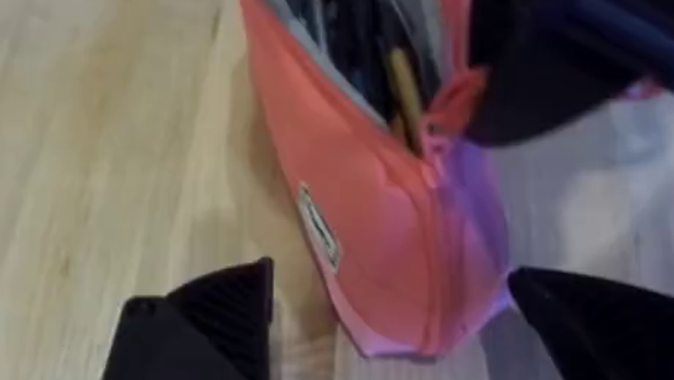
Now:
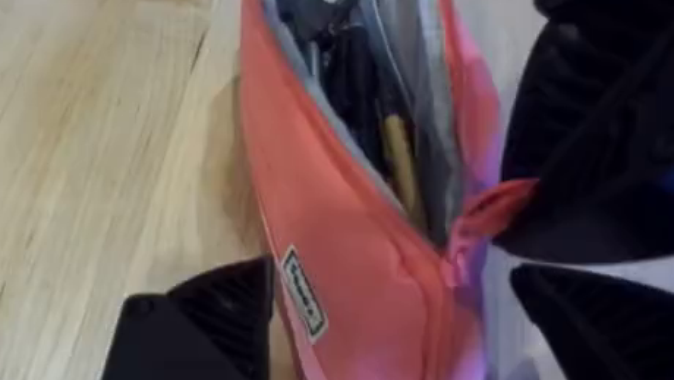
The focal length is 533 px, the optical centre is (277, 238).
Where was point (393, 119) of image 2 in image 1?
[396, 51]
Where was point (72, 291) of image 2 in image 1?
[125, 255]
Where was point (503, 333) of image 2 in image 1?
[536, 252]
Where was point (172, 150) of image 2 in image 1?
[200, 119]
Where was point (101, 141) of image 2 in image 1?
[138, 120]
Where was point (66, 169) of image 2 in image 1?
[110, 150]
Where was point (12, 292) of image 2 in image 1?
[76, 261]
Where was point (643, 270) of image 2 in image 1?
out of view
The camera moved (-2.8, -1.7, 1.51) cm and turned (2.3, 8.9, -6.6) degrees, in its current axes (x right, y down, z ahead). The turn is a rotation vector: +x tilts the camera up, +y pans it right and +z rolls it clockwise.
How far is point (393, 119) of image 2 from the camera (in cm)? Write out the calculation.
Same point in image 1: (396, 51)
Lens distortion: small
With the camera's turn undone = (396, 51) rotated by (-2.3, -8.9, 6.6) degrees = (329, 89)
Parallax in x = 329 - 393 = -64 px
Pixels from centre = 329 - 277 = 52 px
Depth = (focal length * move right - pixels from centre * move ahead) / parallax = (533 * (-2.8) - 52 * 1.51) / (-64) = (-1492.4 - 78.52) / (-64) = -1570.92 / (-64) = 24.5 cm
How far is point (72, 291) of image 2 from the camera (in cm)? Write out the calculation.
Same point in image 1: (125, 255)
Lens distortion: small
With the camera's turn undone = (125, 255) rotated by (-2.3, -8.9, 6.6) degrees = (28, 254)
Parallax in x = 28 - 72 = -44 px
Pixels from centre = 28 - 277 = -249 px
Depth = (focal length * move right - pixels from centre * move ahead) / parallax = (533 * (-2.8) - (-249) * 1.51) / (-44) = (-1492.4 - (-375.99)) / (-44) = -1116.41 / (-44) = 25.4 cm
